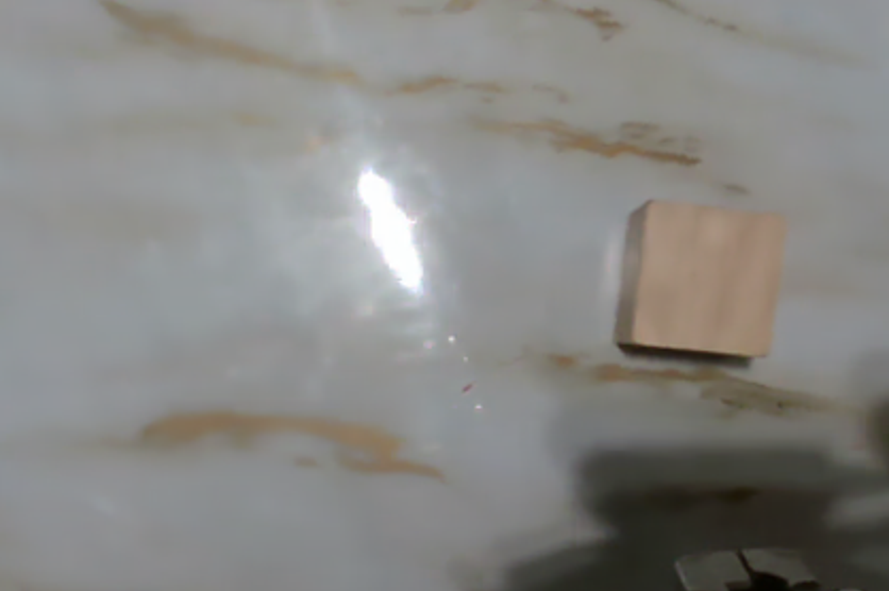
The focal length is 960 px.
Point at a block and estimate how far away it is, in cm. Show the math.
Pixel: (702, 251)
Edges: (693, 349), (709, 207)
Span in pixels = √((709 − 693)² + (349 − 207)²) = 143 px
Real span ≈ 4.9 cm
Distance from the camera = focal length × real span ÷ span in pixels = 960 × 4.9 ÷ 143 = 32.9 cm
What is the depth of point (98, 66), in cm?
35.3
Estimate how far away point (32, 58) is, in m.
0.350
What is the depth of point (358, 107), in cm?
36.4
